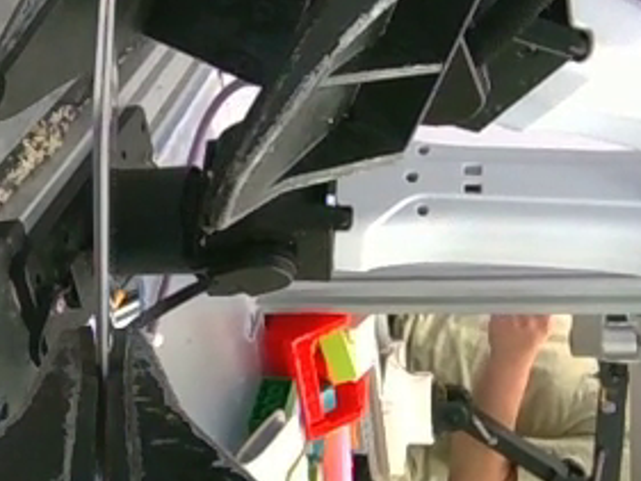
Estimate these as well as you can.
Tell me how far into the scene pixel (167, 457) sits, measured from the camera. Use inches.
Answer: 3.6
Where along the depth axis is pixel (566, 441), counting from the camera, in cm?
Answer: 156.1
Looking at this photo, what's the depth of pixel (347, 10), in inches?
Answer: 7.6
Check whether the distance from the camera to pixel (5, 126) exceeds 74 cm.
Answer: nope
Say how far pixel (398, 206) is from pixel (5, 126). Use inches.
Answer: 7.8
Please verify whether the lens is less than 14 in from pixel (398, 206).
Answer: nope
